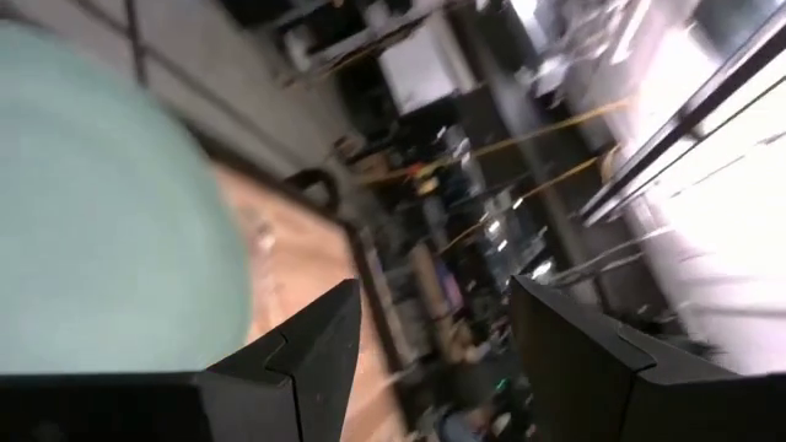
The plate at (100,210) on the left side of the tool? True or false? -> true
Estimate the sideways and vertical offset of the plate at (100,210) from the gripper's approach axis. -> Left by 21.7 cm and down by 2.8 cm.
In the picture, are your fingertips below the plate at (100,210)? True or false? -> True.
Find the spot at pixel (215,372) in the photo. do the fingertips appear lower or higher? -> Higher.
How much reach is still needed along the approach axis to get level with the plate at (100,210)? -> Roughly 16.3 cm.
